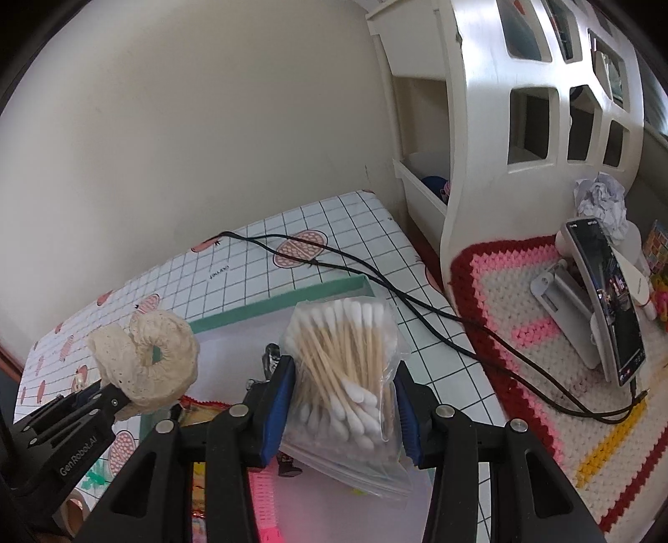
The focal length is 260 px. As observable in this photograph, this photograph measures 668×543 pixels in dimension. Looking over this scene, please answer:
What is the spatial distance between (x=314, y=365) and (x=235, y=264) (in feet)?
0.83

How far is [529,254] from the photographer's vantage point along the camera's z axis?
0.21 m

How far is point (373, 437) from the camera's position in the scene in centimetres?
8.9

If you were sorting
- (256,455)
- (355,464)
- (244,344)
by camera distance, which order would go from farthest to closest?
(244,344) > (355,464) > (256,455)

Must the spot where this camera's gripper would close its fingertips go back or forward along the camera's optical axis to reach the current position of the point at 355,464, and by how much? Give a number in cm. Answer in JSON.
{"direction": "back", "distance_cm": 3.9}

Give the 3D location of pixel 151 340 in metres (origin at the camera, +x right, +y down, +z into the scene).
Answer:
(-0.131, 0.031, 0.144)

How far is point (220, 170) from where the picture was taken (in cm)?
37.1

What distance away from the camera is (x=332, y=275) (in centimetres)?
26.7

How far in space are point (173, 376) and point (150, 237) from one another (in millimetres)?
420

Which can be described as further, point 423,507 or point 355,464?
point 423,507

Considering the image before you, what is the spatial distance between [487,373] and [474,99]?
0.19 meters

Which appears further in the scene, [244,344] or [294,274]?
[294,274]

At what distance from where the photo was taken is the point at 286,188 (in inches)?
16.74

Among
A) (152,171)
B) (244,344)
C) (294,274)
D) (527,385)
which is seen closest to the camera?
(527,385)

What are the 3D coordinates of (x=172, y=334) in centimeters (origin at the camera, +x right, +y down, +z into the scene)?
(-12.2, 2.9, 15.9)

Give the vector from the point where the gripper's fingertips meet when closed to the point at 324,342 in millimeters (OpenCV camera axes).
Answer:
(-7, -15, -13)

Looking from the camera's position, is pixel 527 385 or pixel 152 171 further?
pixel 152 171

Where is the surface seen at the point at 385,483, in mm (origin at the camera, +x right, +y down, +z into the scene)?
(21, 85, 92)

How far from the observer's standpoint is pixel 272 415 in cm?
7.6

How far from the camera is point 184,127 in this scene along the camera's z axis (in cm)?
29.5

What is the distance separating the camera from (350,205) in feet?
1.14

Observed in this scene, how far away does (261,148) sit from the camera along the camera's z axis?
0.36 meters

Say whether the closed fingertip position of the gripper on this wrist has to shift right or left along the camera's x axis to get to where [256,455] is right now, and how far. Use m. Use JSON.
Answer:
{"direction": "left", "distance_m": 0.025}

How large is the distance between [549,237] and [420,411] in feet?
0.89

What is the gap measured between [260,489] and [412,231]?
18.29 inches

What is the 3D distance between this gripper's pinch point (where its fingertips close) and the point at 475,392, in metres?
0.11

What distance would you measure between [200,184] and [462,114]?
16.68 inches
